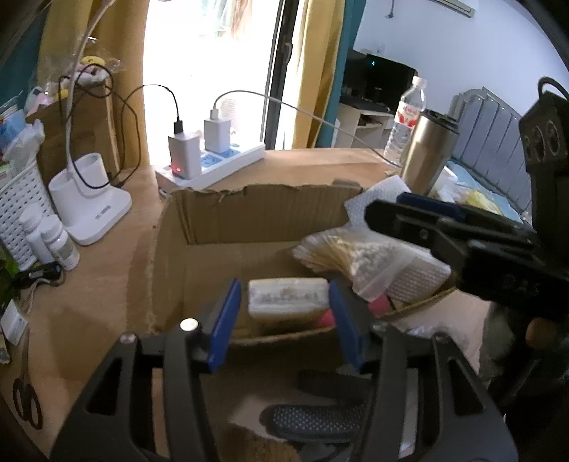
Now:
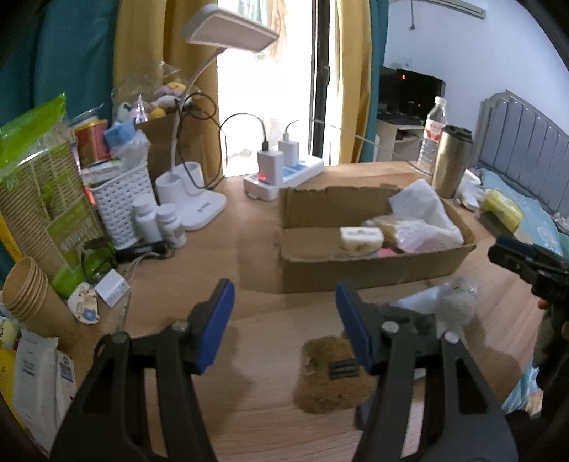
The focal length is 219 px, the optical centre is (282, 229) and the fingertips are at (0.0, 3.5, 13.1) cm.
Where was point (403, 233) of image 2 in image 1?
[364, 267]
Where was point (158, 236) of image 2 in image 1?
[49, 256]
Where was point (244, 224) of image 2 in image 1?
[145, 235]
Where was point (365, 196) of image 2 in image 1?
[309, 198]
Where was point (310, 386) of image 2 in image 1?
out of view
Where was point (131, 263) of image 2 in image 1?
[28, 290]
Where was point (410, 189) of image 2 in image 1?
[378, 189]
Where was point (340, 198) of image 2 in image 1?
[269, 201]
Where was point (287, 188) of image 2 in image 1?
[185, 190]
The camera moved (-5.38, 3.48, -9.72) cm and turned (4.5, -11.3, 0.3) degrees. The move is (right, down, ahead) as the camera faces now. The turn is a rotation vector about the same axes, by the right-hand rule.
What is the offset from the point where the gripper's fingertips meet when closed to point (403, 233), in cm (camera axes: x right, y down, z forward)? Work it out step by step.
Match in image 1: (364, 267)
Lens distortion: large, but it mostly cancels out here
Without the rotation = (364, 267) rotated by (-4.5, 11.3, -0.3) degrees = (420, 289)
Parallax in y = 289 − 233 = 56 px
Pixels from centre = 289 − 229 = 60 px
Depth = (focal length × move down − pixels from centre × move ahead) ÷ parallax = (219 × 3.48 − 60 × (-9.72)) ÷ 56 = (762.12 − (-583.2)) ÷ 56 = 1345.32 ÷ 56 = 24.0 cm
Right of the camera ≈ 14.9 cm
Down from the camera ≈ 0.5 cm
From the fingertips = (right, down, depth) − fingertips = (14.9, 0.5, 24.0) − (0.0, 3.5, 13.1) = (14.9, -3.0, 10.9) cm
Would closing now pinch that exact spot? no
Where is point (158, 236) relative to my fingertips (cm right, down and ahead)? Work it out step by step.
Match in image 1: (49, 256)
Lens distortion: too large to triangulate
Estimated depth ≈ 27.7 cm
Right of the camera ≈ -17.9 cm
Down from the camera ≈ 0.9 cm
From the fingertips = (right, down, depth) − fingertips = (-17.9, 0.9, 27.7) − (0.0, 3.5, 13.1) = (-17.9, -2.6, 14.6) cm
Would closing now pinch that exact spot? no
